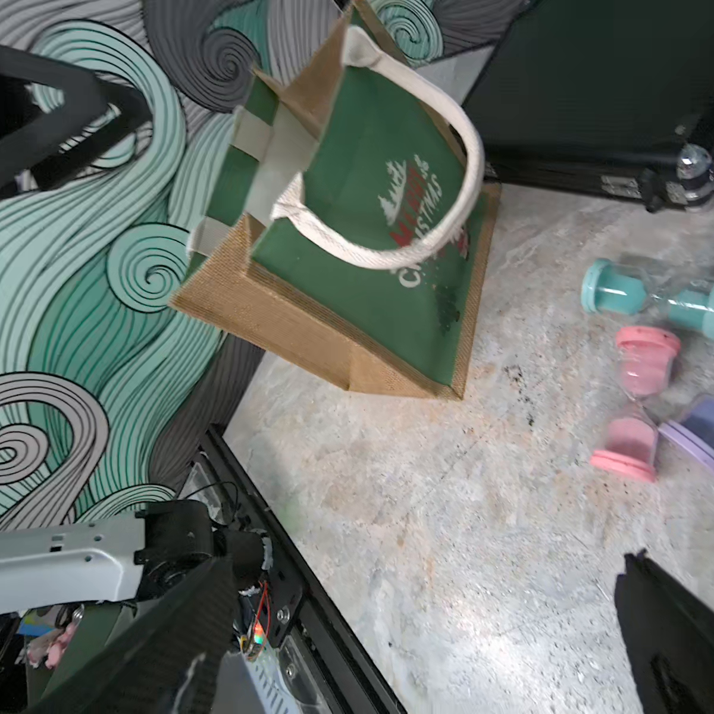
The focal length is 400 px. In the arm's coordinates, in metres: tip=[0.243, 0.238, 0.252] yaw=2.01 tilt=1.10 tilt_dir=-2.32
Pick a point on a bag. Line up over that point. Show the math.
Bag: pixel (343, 236)
Going straight down, the gripper lands at: (636, 592)
Offset right in the image ~ -0.107 m
Offset up in the image ~ 0.209 m
Image right, in the arm's axes = (cos(yaw), sin(yaw)) = (cos(2.01), sin(2.01)) = (-0.425, 0.905)
Image up, in the arm's axes = (-sin(yaw), cos(yaw)) = (-0.905, -0.425)
Move = offset right * image right + offset up * image up = -0.107 * (-0.425, 0.905) + 0.209 * (-0.905, -0.425) = (-0.144, -0.186) m
Goal = tip + move = (0.243, 0.238) + (-0.144, -0.186) = (0.099, 0.052) m
Length of the move = sqrt((-0.144)**2 + (-0.186)**2) = 0.235 m
Already lined up (within 0.02 m)? 0.235 >= 0.02, so no
